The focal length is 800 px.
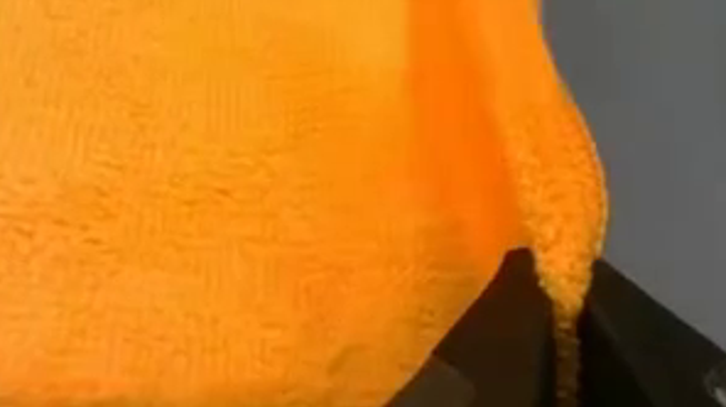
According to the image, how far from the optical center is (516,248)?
4.17 inches

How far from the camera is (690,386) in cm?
6.7

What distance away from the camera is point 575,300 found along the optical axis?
9.0cm

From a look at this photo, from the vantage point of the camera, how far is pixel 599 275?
0.311 ft

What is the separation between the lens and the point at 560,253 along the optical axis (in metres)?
0.097
